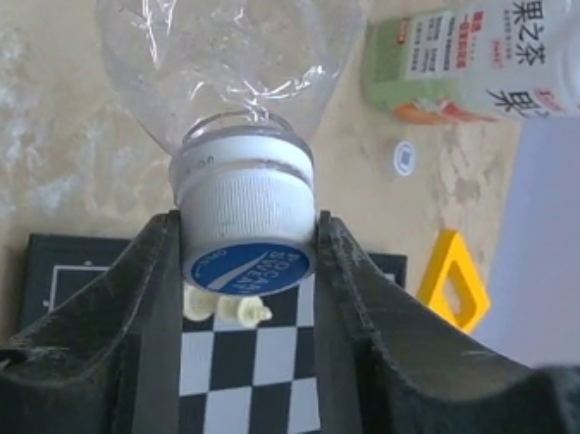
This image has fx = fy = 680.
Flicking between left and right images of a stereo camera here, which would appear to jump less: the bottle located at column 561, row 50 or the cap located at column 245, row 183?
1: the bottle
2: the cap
1
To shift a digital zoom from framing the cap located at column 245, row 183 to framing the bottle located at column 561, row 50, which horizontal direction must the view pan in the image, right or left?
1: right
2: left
1
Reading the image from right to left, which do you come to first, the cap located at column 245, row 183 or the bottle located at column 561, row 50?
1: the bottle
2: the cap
1
